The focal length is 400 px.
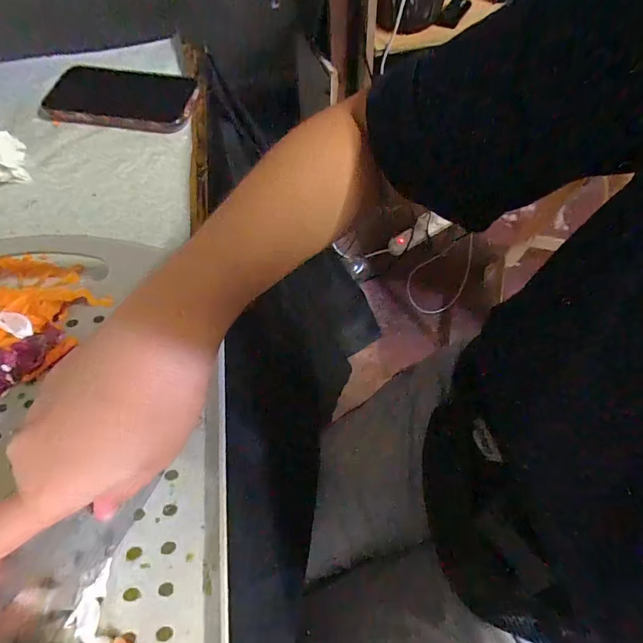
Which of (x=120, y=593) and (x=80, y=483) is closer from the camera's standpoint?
(x=80, y=483)

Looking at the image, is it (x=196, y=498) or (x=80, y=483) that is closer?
(x=80, y=483)

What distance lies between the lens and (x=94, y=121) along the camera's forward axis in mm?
417

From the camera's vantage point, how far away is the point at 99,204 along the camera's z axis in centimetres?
37.5

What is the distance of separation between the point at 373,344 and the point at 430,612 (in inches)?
29.57

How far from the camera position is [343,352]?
1077mm

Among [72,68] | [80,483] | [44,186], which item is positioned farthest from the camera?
[72,68]

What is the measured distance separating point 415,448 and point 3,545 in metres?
0.352

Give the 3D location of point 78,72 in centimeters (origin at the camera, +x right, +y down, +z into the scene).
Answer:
(-27.5, -28.2, 45.5)

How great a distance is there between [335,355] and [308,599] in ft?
2.334

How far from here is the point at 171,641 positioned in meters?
0.223

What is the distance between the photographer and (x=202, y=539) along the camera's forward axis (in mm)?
244

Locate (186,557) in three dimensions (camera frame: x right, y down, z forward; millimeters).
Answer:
(-81, 141, 241)

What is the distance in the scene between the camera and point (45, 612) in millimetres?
226

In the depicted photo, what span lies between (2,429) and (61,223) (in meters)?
0.187

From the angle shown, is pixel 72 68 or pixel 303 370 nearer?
pixel 72 68

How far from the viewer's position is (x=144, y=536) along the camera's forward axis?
248mm

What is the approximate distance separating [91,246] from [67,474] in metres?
0.204

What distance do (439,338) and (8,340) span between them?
974 millimetres

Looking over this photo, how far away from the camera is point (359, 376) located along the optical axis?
3.504 ft

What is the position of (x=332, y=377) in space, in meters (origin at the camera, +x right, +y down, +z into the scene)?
(0.028, 0.148, 1.060)

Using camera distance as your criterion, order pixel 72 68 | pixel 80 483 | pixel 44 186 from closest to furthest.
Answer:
pixel 80 483
pixel 44 186
pixel 72 68

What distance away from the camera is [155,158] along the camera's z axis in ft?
1.315
